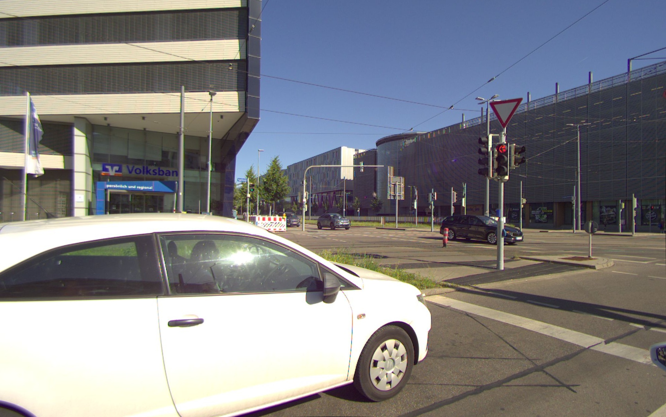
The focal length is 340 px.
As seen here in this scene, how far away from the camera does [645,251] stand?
13073mm

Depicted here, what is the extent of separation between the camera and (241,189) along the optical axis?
4428cm

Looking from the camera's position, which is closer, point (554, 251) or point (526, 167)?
point (554, 251)

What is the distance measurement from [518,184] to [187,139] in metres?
61.8

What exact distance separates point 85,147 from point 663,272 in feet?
114

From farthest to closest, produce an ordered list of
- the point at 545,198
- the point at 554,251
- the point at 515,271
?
the point at 545,198 → the point at 554,251 → the point at 515,271

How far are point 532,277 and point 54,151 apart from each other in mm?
34784

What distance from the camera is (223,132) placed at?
111 feet

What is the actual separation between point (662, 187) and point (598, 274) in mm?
57177

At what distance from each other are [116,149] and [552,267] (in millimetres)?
32979

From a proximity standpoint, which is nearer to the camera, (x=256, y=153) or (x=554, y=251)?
(x=554, y=251)

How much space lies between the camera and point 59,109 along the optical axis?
1021 inches

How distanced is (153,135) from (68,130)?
6249mm

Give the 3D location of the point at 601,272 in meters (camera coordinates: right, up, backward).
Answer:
(6.59, -1.45, -8.46)

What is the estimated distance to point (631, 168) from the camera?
51872mm

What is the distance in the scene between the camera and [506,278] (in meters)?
7.52

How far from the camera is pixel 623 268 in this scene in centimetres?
907

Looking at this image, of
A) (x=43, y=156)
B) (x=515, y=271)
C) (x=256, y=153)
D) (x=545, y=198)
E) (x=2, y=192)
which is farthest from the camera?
(x=545, y=198)

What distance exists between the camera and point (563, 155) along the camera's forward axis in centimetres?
6039

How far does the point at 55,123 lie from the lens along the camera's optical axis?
1106 inches

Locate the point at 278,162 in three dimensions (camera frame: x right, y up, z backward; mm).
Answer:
(-6114, 4974, -36666)

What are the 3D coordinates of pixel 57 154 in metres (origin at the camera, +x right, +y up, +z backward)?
(-22.86, 4.44, -28.07)

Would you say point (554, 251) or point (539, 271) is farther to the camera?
point (554, 251)
